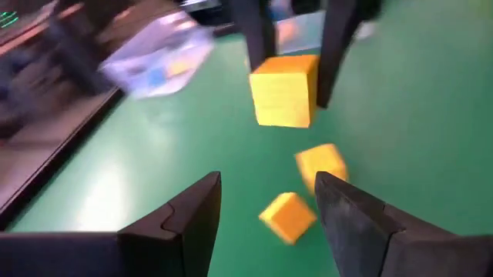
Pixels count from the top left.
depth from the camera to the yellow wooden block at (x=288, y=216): 20.1 cm
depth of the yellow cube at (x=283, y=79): 13.4 cm
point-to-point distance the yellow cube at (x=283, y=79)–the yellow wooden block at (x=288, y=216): 11.7 cm
